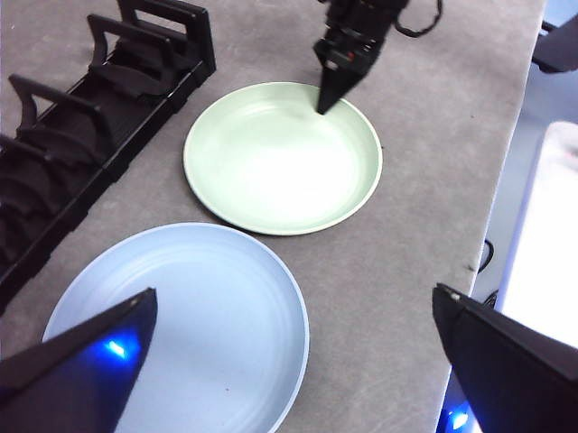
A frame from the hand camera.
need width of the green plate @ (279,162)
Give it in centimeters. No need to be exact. Maybe 20 cm.
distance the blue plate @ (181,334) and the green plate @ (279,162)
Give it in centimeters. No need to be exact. Estimated: 20 cm.
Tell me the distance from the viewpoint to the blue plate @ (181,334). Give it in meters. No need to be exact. Depth: 0.34 m.
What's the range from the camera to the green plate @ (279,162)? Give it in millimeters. Roughly 437 mm from the viewpoint.
